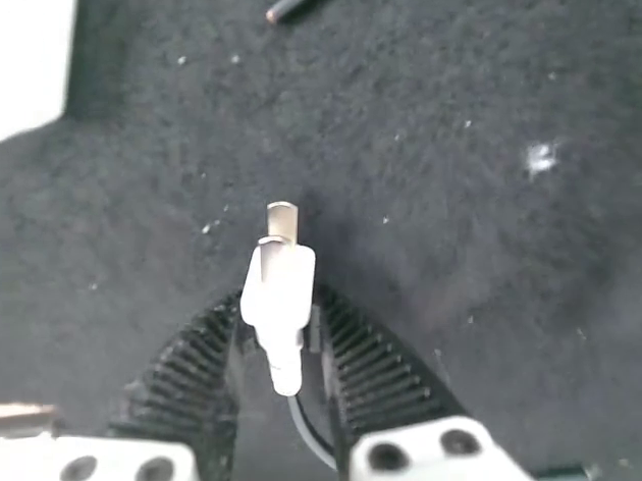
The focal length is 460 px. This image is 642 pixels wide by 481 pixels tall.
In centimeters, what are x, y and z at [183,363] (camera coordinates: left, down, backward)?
(2.8, 2.5, -9.6)

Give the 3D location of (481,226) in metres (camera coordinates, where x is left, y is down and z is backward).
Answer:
(-0.039, -0.003, -0.114)

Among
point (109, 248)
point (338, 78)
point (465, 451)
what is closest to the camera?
point (465, 451)

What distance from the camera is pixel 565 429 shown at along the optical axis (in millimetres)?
147

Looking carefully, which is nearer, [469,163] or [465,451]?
[465,451]

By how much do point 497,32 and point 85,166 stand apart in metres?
0.096

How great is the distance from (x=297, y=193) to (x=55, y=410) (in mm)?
109

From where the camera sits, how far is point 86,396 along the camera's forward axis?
14.6cm

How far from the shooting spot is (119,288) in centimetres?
12.6

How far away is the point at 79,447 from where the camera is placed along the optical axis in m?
0.074

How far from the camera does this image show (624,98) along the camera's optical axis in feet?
0.325

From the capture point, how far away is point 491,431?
14.8cm

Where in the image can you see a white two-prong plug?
(280, 270)

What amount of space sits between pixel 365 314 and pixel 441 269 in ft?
0.079

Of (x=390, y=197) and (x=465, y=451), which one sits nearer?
(x=465, y=451)

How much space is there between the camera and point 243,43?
9.6 cm

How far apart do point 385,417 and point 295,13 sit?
80mm

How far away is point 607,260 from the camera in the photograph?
4.63 inches
